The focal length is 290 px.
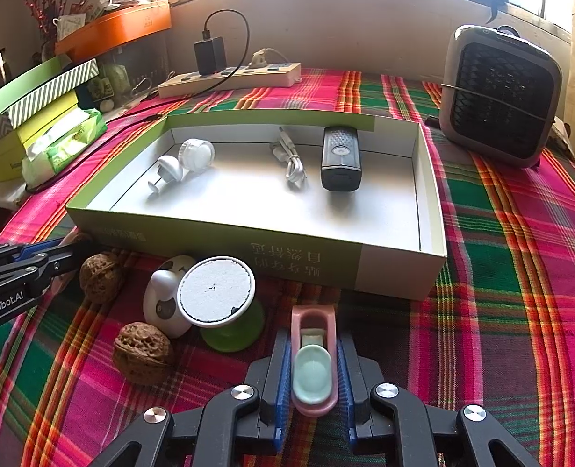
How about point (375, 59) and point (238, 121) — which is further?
point (375, 59)

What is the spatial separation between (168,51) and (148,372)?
0.708m

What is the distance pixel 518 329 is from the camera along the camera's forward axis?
0.112m

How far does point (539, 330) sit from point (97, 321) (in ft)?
0.848

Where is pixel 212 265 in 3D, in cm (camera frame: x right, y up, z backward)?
(-3.2, -1.3, -12.1)

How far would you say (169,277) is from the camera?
127 mm

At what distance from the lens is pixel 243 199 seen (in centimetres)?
20.1

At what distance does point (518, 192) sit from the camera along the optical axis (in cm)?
19.4

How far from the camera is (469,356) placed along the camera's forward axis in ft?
0.355

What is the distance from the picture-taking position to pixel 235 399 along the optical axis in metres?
0.072

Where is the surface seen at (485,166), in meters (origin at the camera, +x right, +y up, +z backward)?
(0.183, 0.068, -0.219)

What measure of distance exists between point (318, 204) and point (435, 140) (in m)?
0.165

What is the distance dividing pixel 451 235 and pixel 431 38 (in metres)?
0.466

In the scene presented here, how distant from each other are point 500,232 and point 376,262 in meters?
0.119

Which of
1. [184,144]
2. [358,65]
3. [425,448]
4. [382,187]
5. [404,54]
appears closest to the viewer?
[425,448]

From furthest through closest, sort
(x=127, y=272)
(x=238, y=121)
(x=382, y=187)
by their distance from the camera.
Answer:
(x=238, y=121), (x=382, y=187), (x=127, y=272)

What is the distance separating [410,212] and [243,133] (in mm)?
165

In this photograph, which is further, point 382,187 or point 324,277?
point 382,187

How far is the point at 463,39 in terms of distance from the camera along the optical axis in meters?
0.180

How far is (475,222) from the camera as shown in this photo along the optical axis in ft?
0.558

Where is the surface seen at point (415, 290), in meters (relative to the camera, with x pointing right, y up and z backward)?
(0.061, -0.026, -0.125)

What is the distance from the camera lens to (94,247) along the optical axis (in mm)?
173

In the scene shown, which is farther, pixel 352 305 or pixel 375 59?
pixel 375 59
